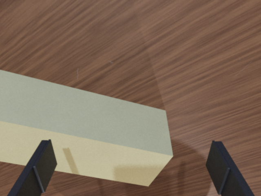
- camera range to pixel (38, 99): 130 millimetres
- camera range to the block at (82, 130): 122 millimetres
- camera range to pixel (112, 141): 123 millimetres
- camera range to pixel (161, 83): 145 millimetres
